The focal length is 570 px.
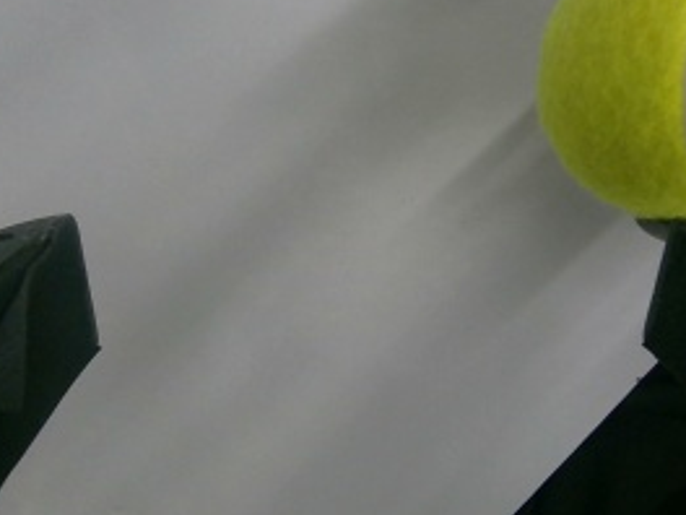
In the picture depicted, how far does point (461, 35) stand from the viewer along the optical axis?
0.190 m

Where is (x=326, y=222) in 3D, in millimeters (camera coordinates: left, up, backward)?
(5, 11, -186)

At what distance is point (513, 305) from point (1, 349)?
0.173 metres

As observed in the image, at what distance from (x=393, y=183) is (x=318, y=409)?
0.081 m

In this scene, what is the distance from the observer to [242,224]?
180 mm

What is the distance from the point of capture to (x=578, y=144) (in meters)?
0.117

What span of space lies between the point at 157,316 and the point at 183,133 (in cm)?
5.7

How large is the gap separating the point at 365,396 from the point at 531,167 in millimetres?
100

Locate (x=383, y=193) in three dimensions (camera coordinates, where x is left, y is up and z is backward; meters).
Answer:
(-0.014, 0.021, -0.190)

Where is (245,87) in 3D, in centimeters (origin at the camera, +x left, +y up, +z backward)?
(3.0, 5.3, -17.6)

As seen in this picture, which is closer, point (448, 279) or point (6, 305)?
point (6, 305)

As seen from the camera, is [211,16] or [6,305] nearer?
[6,305]

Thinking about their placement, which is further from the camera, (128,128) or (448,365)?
(448,365)

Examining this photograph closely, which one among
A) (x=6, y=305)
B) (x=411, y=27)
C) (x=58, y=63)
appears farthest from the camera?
(x=411, y=27)

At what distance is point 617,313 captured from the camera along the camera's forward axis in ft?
0.709

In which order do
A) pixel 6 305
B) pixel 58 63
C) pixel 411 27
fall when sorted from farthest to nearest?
pixel 411 27
pixel 58 63
pixel 6 305

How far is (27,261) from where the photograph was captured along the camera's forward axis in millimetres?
72

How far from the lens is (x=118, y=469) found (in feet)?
0.587

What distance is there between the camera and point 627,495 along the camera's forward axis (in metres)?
0.271

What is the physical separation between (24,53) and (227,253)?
0.264 ft

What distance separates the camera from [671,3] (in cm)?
9.7

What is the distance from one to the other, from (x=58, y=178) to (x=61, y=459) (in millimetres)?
87

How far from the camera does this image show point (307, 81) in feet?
0.591
